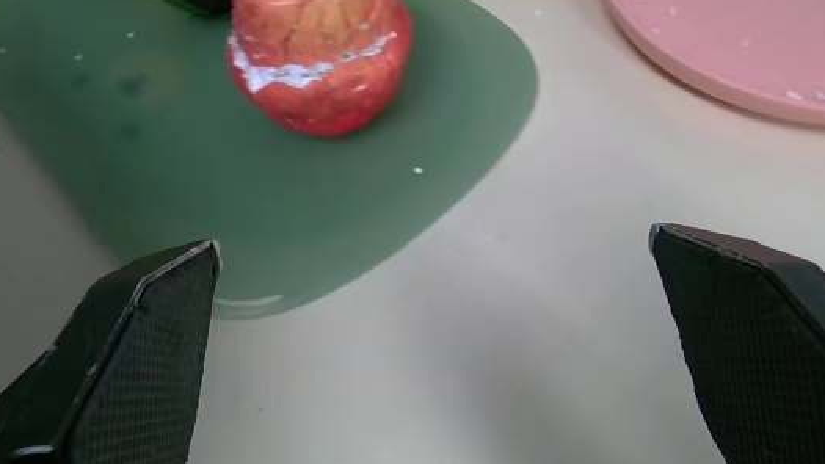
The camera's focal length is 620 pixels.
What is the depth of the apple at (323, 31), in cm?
24.2
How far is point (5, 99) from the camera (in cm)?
31.4
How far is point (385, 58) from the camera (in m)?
0.24
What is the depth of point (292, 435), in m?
0.20
